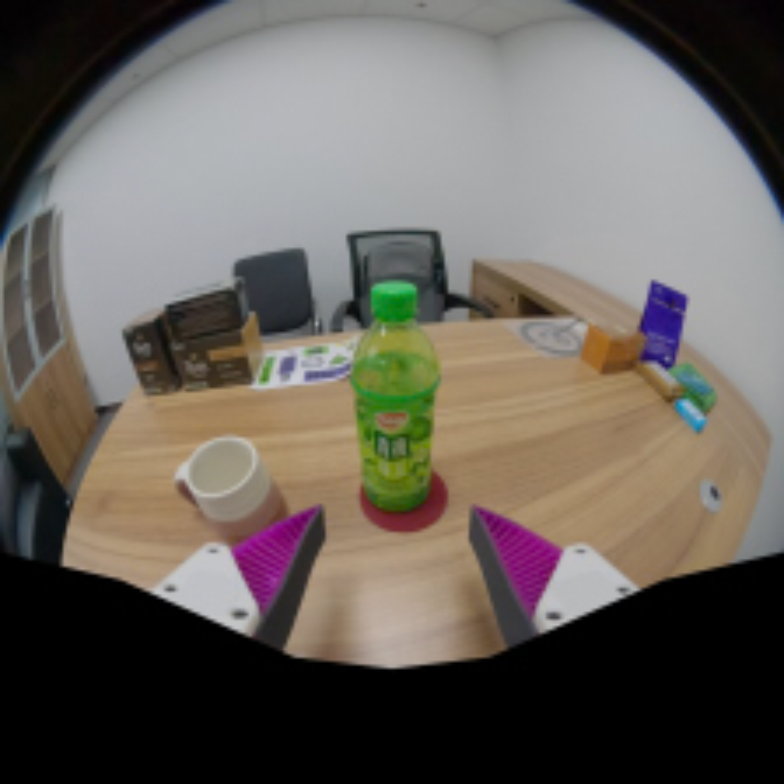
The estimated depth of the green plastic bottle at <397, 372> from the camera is 0.205 metres.
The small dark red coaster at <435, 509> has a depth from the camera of 0.280 metres.
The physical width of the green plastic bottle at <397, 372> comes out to 0.053 metres.
